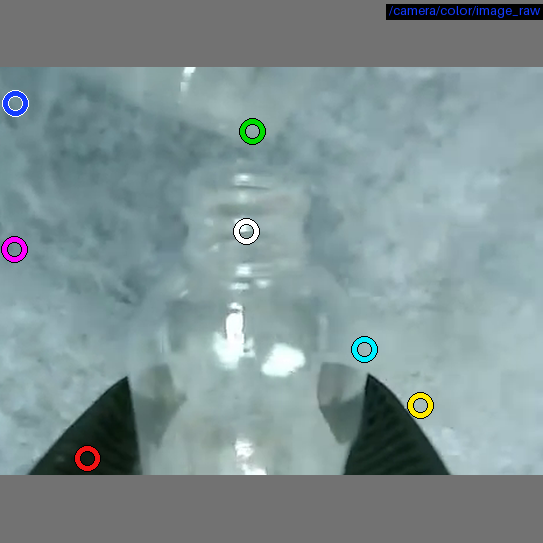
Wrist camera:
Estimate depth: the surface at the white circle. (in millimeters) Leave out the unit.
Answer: 99
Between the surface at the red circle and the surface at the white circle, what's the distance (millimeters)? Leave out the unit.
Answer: 48
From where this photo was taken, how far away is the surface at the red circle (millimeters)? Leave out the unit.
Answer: 88
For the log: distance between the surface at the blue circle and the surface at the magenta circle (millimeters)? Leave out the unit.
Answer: 32
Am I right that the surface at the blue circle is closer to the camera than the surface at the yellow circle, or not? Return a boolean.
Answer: True
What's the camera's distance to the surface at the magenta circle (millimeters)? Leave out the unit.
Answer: 115
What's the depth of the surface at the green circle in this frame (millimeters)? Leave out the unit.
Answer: 99
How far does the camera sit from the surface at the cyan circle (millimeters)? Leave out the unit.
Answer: 116
